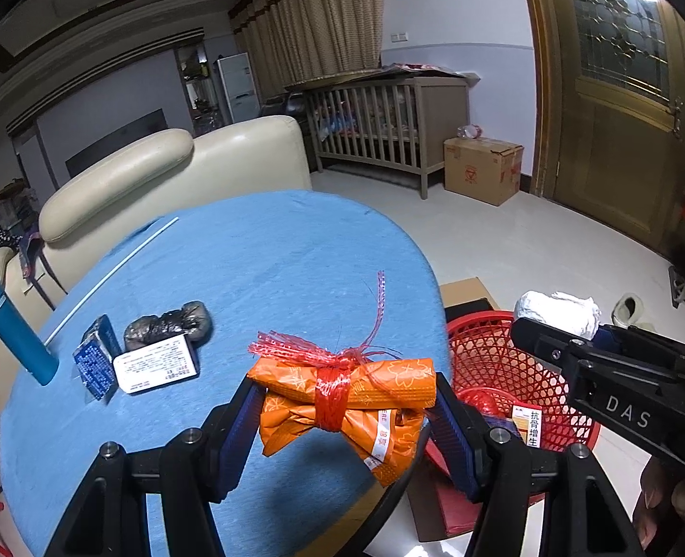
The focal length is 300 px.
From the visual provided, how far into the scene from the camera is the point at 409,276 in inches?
14.14

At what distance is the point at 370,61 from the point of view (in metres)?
2.234

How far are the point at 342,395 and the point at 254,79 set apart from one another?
4.833m

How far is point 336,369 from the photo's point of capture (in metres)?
0.102

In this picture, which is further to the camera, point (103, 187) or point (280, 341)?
point (103, 187)

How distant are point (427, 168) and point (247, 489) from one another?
6.440ft

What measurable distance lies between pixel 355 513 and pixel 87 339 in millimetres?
337

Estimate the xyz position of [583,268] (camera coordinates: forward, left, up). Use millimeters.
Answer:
(1159, -1245, 81)

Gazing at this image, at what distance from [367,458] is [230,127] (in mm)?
965

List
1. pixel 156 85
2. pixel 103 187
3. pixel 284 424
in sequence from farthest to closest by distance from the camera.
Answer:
pixel 156 85, pixel 103 187, pixel 284 424

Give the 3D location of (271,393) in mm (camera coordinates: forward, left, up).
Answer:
(104, 27, -43)

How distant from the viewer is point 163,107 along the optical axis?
3273 mm

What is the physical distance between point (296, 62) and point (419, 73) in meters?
2.142

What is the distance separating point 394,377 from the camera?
0.097 meters

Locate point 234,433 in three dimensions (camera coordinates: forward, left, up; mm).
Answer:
(76, 32, -46)

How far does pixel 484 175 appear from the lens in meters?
1.684

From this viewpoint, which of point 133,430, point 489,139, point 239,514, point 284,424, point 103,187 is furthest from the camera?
point 489,139

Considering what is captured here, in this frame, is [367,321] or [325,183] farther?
[325,183]

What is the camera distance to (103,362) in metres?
0.261

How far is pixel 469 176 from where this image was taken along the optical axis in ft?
5.826

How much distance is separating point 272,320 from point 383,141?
76.42 inches

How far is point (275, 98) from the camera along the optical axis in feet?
11.142

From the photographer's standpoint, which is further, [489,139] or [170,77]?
[170,77]
